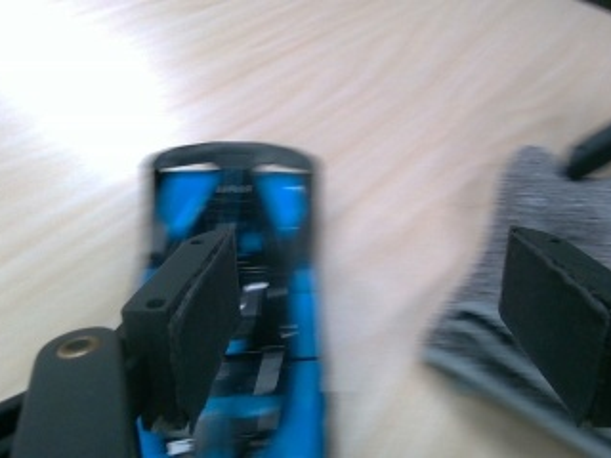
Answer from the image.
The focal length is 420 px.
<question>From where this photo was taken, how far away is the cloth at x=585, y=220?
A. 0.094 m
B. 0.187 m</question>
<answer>B. 0.187 m</answer>
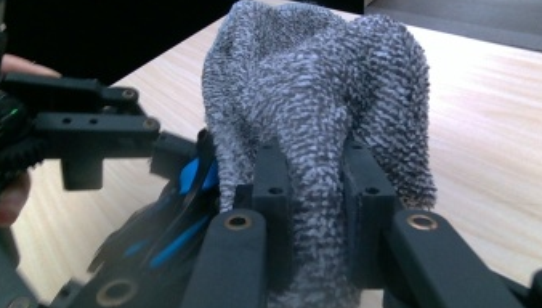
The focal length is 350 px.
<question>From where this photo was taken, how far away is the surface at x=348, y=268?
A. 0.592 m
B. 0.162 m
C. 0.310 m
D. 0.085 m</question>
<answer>D. 0.085 m</answer>
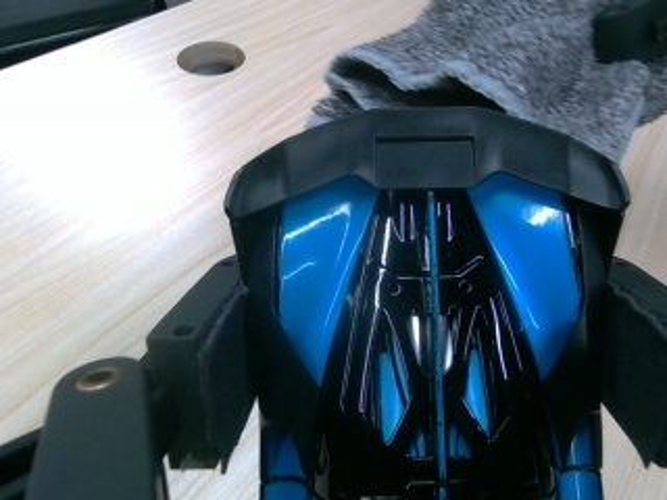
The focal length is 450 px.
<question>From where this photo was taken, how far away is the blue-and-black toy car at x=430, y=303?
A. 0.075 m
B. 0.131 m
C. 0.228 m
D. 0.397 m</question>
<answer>A. 0.075 m</answer>
